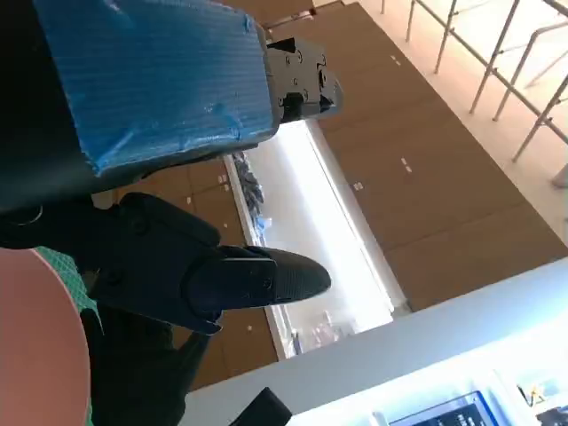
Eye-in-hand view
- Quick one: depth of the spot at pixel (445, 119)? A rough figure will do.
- 91 in
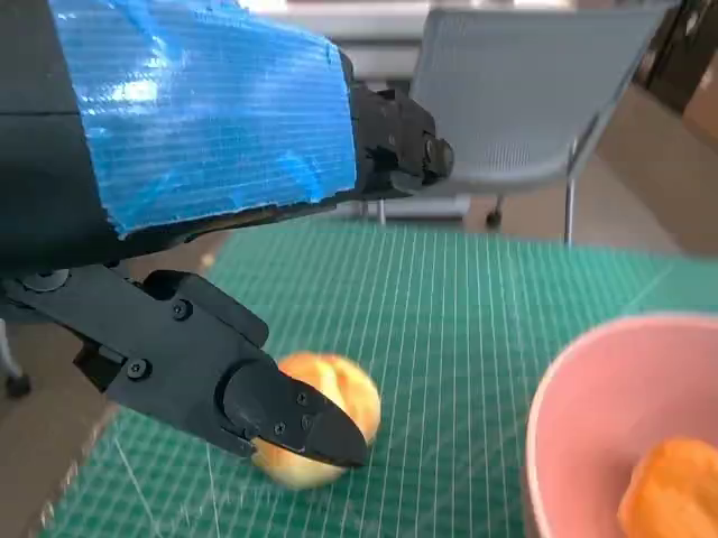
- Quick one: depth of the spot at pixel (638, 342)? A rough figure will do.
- 8 in
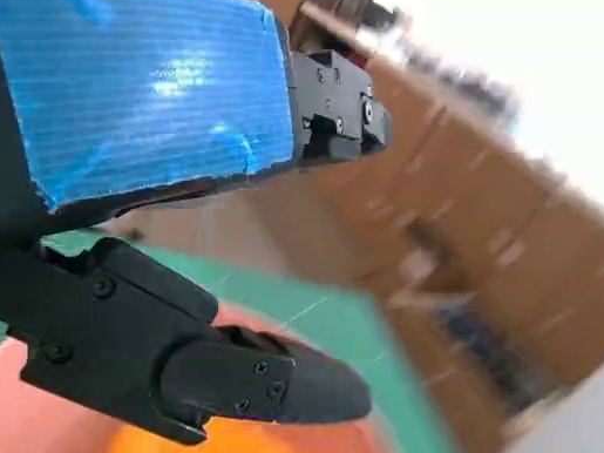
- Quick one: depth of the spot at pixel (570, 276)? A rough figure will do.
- 60 in
